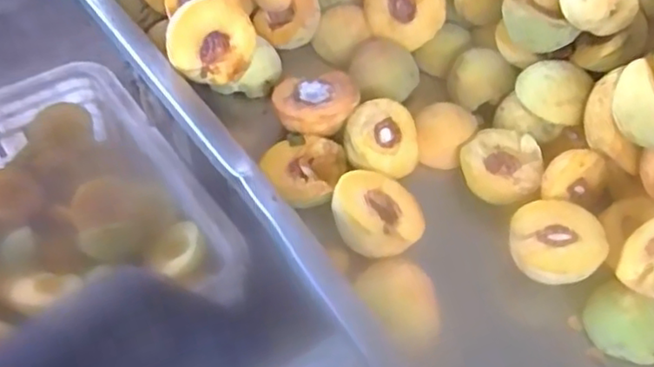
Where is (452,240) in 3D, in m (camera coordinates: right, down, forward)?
(0.104, 0.047, 0.530)

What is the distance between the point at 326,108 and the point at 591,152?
213 mm

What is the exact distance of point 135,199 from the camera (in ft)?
2.381

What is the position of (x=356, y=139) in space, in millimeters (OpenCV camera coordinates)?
(24, -35, 513)

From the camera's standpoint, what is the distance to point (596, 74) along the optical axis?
511 mm

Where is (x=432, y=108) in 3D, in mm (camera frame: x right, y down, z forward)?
(92, -65, 555)

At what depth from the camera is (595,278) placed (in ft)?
1.541

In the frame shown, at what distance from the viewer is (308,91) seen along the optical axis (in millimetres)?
551

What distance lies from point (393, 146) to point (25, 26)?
983 millimetres

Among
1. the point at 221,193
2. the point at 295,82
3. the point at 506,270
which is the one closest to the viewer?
the point at 506,270

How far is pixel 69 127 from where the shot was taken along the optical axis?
0.793 metres

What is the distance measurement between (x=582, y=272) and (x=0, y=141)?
0.660m

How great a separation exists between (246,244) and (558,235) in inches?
12.64

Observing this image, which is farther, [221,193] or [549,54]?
[221,193]

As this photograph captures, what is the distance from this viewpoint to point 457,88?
573mm

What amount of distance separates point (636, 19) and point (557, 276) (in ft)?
0.699

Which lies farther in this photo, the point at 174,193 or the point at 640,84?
the point at 174,193

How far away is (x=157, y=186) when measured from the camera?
72.3 cm

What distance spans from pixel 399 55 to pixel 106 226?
369 millimetres

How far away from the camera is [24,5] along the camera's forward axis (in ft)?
4.164

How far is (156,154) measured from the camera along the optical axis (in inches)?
29.43

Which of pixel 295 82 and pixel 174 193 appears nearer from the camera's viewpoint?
pixel 295 82

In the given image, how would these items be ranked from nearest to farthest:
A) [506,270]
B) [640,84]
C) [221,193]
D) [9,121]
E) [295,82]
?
1. [640,84]
2. [506,270]
3. [295,82]
4. [221,193]
5. [9,121]
